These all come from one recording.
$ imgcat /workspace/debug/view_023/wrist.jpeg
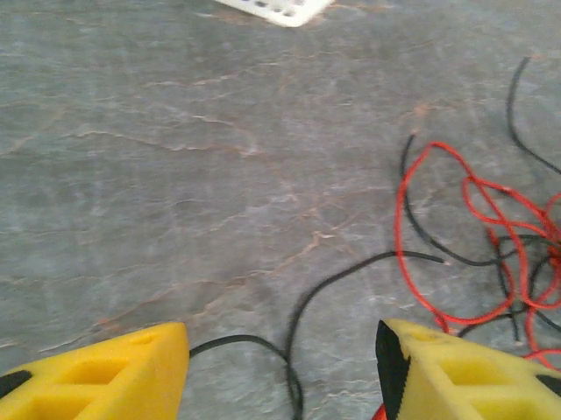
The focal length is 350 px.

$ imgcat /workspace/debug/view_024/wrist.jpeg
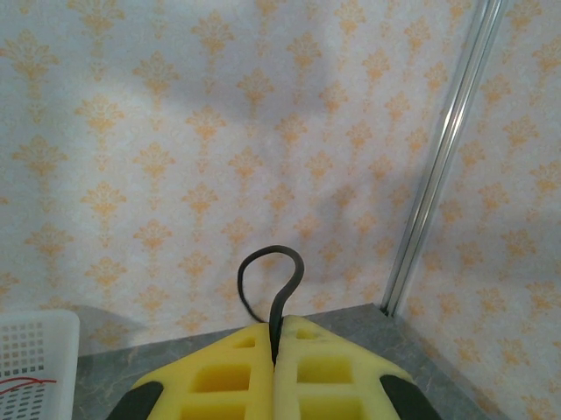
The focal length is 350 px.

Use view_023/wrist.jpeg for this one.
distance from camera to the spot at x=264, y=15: 23.4 centimetres
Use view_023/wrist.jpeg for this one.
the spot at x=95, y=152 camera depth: 18.0 centimetres
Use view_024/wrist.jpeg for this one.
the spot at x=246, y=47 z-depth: 49.4 centimetres
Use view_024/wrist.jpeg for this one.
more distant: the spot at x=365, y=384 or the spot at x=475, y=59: the spot at x=475, y=59
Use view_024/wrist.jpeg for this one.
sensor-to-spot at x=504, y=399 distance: 63.0 centimetres
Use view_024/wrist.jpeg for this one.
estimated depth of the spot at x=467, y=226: 68.4 centimetres
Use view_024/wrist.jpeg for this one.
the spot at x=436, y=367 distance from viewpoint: 68.0 centimetres
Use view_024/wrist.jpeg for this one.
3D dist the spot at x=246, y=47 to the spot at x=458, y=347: 70.6 centimetres
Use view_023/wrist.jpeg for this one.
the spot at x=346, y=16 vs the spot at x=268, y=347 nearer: the spot at x=268, y=347
